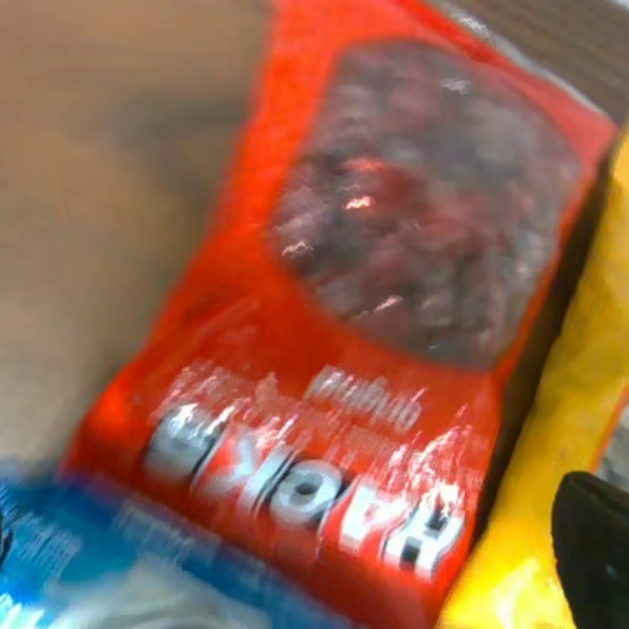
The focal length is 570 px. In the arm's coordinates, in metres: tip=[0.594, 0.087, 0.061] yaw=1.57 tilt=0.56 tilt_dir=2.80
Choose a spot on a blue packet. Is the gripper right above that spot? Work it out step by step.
Blue packet: at (110, 566)
Where the gripper would land: (232, 474)
Error right in the picture ≈ -0.027 m
Error up in the picture ≈ -0.016 m
Picture right, in the arm's axes = (cos(yaw), sin(yaw)) = (cos(1.57), sin(1.57)) = (0.001, 1.000)
Picture up, in the arm's axes = (-sin(yaw), cos(yaw)) = (-1.000, 0.001)
Move = error right × picture right + error up × picture up = -0.027 × (0.001, 1.000) + (-0.016) × (-1.000, 0.001) = (0.016, -0.027) m
New position = tip + move = (0.594, 0.087) + (0.016, -0.027) = (0.610, 0.060) m
Length of the move = √(0.016² + (-0.027)²) = 0.031 m
Lined up (within 0.02 m)? 0.031 ≥ 0.02, so no
